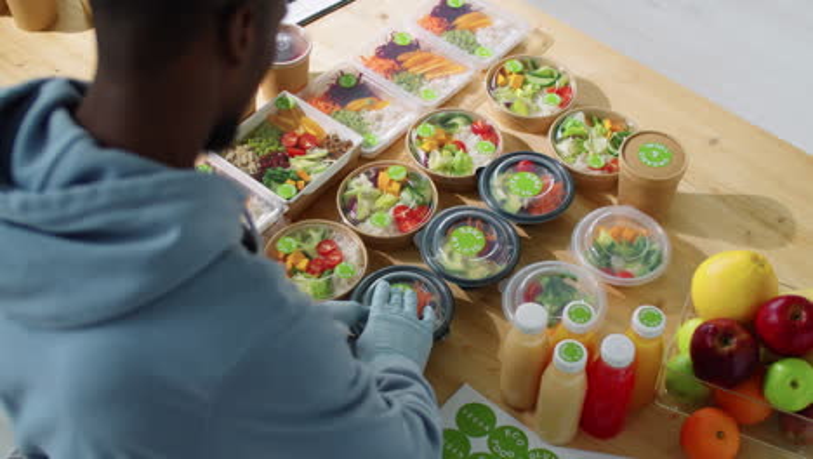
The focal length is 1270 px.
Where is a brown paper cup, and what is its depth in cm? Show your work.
Pixel: (650, 172)
Edge pixels: (647, 212), (654, 131)
Size in pixels = √((654 − 647)² + (212 − 131)²) = 81 px
True size ≈ 11.4 cm
Depth = focal length × true size ÷ size in pixels = 1270 × 11.4 ÷ 81 = 178.7 cm
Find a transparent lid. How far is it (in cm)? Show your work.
Pixel: (553, 289)
Edge pixels: (502, 289), (603, 291)
Size in pixels = √((603 − 502)² + (291 − 289)²) = 101 px
True size ≈ 13.5 cm
Depth = focal length × true size ÷ size in pixels = 1270 × 13.5 ÷ 101 = 169.8 cm
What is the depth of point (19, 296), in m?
1.217
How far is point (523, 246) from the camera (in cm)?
177.7
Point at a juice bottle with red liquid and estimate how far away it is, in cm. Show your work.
Pixel: (610, 388)
Edge pixels: (598, 437), (621, 334)
Size in pixels = √((621 − 598)² + (437 − 334)²) = 106 px
True size ≈ 12.7 cm
Depth = focal length × true size ÷ size in pixels = 1270 × 12.7 ÷ 106 = 152.2 cm
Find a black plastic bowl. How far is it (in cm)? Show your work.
Pixel: (490, 251)
Edge pixels: (416, 237), (518, 252)
Size in pixels = √((518 − 416)² + (252 − 237)²) = 103 px
True size ≈ 14.3 cm
Depth = focal length × true size ÷ size in pixels = 1270 × 14.3 ÷ 103 = 176.3 cm
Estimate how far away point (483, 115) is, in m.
1.937
